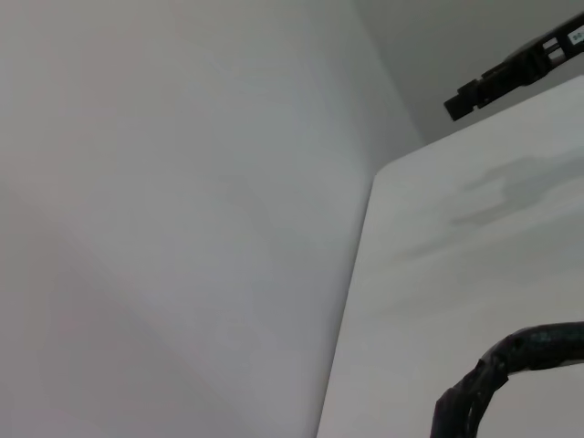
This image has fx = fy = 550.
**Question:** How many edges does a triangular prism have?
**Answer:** A triangular prism has nine edges.

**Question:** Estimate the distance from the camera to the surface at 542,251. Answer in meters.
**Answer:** About 0.495 m.

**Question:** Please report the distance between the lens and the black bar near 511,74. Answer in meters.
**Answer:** About 0.468 m.

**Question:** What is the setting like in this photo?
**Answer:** It is a plain indoor spot with a smooth, pale wall or panel and a white surface beside it.

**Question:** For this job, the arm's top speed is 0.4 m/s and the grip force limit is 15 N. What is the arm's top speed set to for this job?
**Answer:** The arm's top speed is set to 0.4 m/s.

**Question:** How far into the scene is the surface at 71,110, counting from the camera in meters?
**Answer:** About 0.381 m.

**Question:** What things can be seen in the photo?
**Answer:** Two dark gripper-like parts, pale plain surfaces, soft shadows

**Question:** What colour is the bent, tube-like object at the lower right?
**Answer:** Black or very dark

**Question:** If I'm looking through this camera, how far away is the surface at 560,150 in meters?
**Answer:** About 0.598 m.

